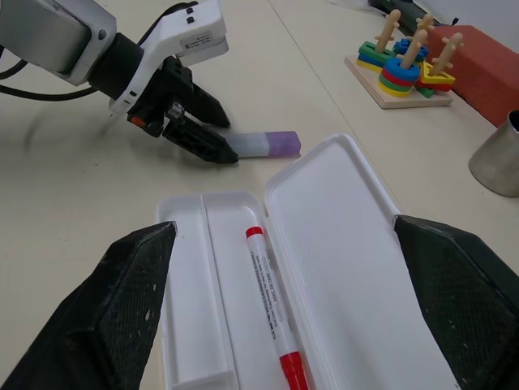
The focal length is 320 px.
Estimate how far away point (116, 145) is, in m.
0.31
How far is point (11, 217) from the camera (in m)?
0.24
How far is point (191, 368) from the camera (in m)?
0.20
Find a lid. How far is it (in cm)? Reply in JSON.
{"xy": [366, 337], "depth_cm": 18.8}
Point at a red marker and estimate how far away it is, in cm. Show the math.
Position in the image: (289, 355)
Opposite edges: (265, 312), (285, 306)
Size in pixels = sqrt((285 - 265)**2 + (312 - 306)**2) = 21 px
Actual size ~ 1.4 cm
Depth = focal length * actual size / size in pixels = 320 * 1.4 / 21 = 21.3 cm
